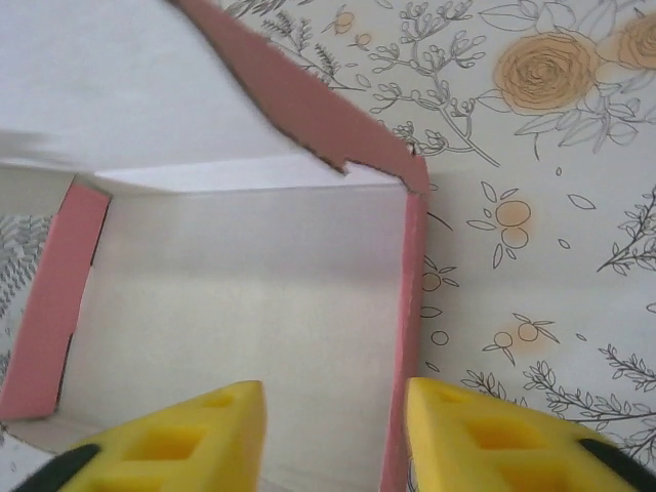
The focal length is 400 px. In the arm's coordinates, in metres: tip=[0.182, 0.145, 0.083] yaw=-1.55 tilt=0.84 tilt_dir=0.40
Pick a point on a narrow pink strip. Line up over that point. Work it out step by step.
Narrow pink strip: at (31, 388)
Spot straight below the gripper: (403, 389)
Offset right in the picture ~ -0.197 m
Offset up in the picture ~ 0.002 m
Picture right, in the arm's axes = (cos(yaw), sin(yaw)) = (cos(-1.55), sin(-1.55)) = (0.021, -1.000)
Picture up, in the arm's axes = (-sin(yaw), cos(yaw)) = (1.000, 0.021)
Move = offset right * picture right + offset up * picture up = -0.197 * (0.021, -1.000) + 0.002 * (1.000, 0.021) = (-0.002, 0.197) m
Goal = tip + move = (0.182, 0.145) + (-0.002, 0.197) = (0.180, 0.342) m
Length of the move = sqrt((-0.002)**2 + 0.197**2) = 0.197 m
Lined up before the move (within 0.02 m)? 0.197 >= 0.02, so no
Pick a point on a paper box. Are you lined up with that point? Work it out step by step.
Paper box: at (249, 261)
Spot straight below the gripper: (403, 389)
Offset right in the picture ~ -0.073 m
Offset up in the picture ~ 0.061 m
Picture right, in the arm's axes = (cos(yaw), sin(yaw)) = (cos(-1.55), sin(-1.55)) = (0.021, -1.000)
Picture up, in the arm's axes = (-sin(yaw), cos(yaw)) = (1.000, 0.021)
Move = offset right * picture right + offset up * picture up = -0.073 * (0.021, -1.000) + 0.061 * (1.000, 0.021) = (0.059, 0.074) m
Goal = tip + move = (0.182, 0.145) + (0.059, 0.074) = (0.241, 0.219) m
Length of the move = sqrt(0.059**2 + 0.074**2) = 0.095 m
Lined up (within 0.02 m)? 0.095 >= 0.02, so no
